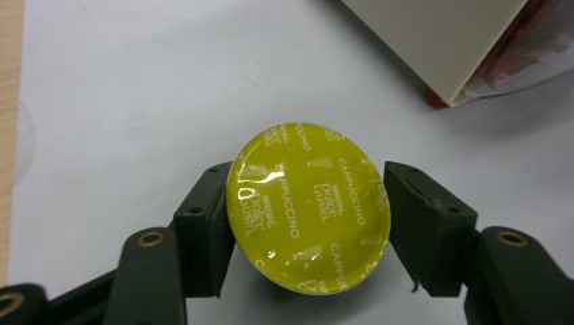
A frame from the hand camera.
Where along the depth axis is the yellow-green foil-lidded coffee capsule, counting from the camera (mm)? 83
Would you mind estimating how wide the yellow-green foil-lidded coffee capsule is (mm)? 50
